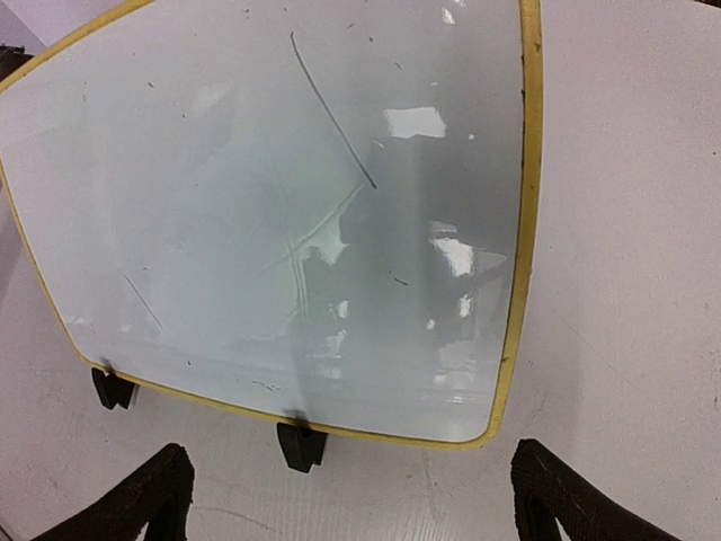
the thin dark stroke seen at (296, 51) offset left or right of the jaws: 0.019 meters to the left
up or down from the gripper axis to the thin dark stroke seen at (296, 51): up
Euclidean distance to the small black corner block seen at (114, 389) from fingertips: 0.225 meters
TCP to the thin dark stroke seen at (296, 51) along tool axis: 0.062 meters
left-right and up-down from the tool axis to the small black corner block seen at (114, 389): 0.173 meters to the left, 0.093 meters down
